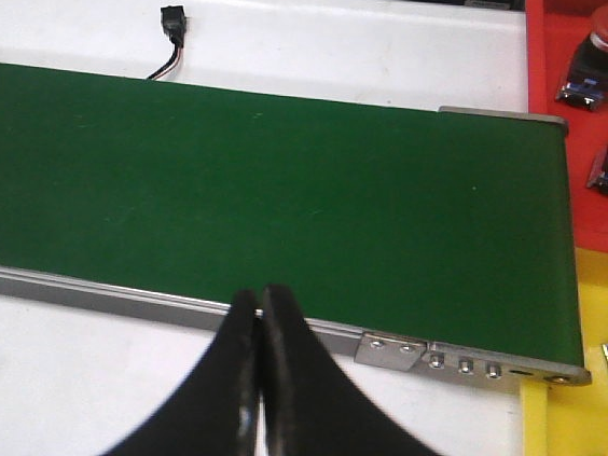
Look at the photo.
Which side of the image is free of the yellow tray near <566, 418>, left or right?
left
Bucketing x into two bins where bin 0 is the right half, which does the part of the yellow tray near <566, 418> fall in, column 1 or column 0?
column 0
